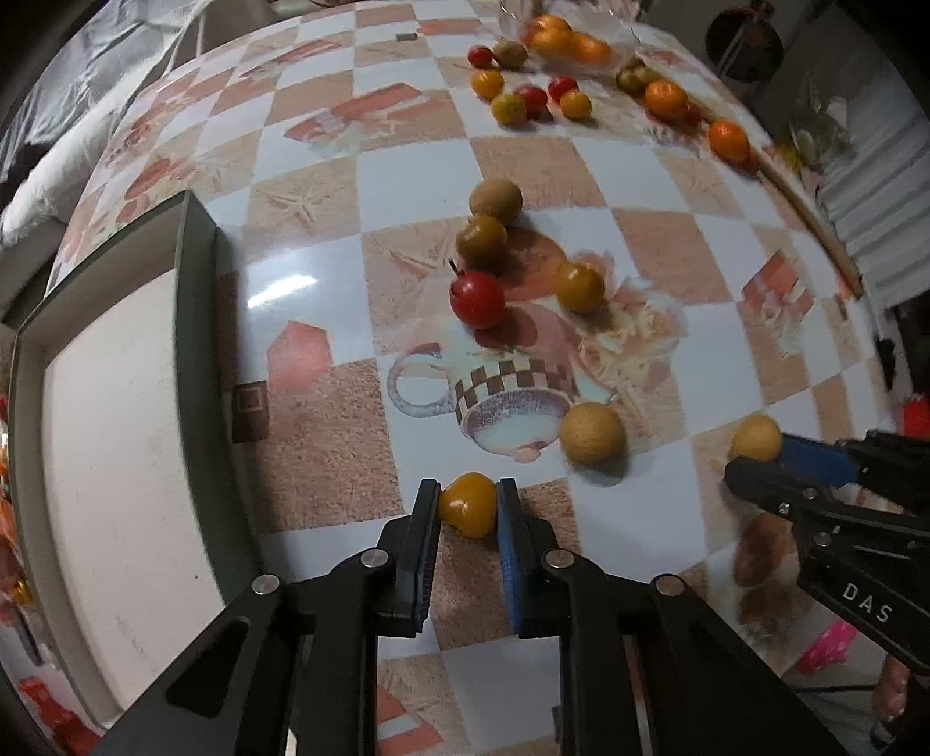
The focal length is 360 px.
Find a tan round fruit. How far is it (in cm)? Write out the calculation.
Location: (592, 434)
Endpoints: (581, 403), (601, 462)
Apparent size = sqrt((601 - 581)^2 + (462 - 403)^2) = 62 px
Physical size ≈ 2.3 cm
Distance = focal length * physical size / apparent size = 360 * 2.3 / 62 = 13.4 cm
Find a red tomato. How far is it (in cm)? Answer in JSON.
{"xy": [534, 98], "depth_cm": 16.5}
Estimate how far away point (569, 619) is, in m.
0.062
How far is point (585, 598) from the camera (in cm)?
6.4
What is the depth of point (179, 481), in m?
0.092
